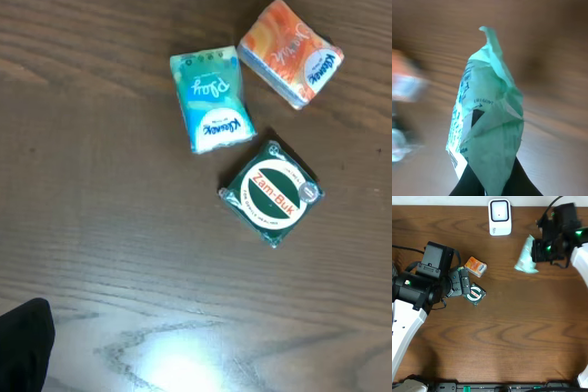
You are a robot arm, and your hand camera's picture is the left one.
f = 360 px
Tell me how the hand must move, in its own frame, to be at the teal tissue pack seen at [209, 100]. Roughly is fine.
left: 1cm; up: 1cm; forward: 21cm
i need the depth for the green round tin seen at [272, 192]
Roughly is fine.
about 29cm
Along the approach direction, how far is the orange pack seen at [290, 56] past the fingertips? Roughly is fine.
about 23cm
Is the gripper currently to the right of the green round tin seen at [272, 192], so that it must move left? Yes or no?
no
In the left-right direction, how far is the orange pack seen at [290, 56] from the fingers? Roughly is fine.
right: 5cm
